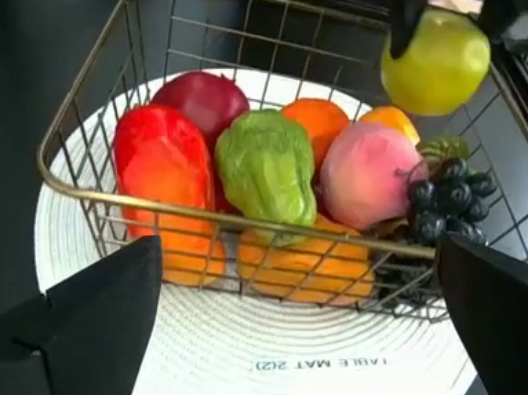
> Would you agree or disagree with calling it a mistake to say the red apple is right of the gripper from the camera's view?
Agree
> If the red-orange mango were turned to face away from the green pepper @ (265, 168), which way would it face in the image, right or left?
Left
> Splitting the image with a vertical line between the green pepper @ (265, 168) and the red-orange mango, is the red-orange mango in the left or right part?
Left
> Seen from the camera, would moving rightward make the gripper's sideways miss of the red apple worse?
Yes
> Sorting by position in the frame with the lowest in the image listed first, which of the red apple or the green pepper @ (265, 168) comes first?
The green pepper
